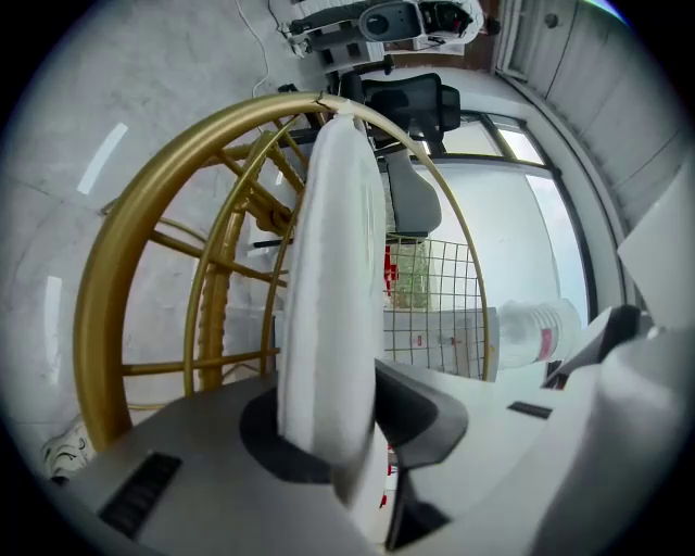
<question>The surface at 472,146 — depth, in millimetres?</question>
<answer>1149</answer>
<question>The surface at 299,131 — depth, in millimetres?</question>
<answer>612</answer>
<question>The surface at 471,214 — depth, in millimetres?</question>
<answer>1070</answer>
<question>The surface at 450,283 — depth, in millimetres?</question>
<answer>1060</answer>
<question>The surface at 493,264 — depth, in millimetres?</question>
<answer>971</answer>
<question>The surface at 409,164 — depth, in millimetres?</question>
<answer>665</answer>
